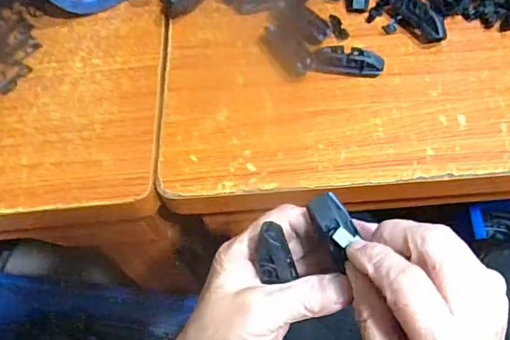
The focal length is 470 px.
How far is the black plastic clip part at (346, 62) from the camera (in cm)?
45.5
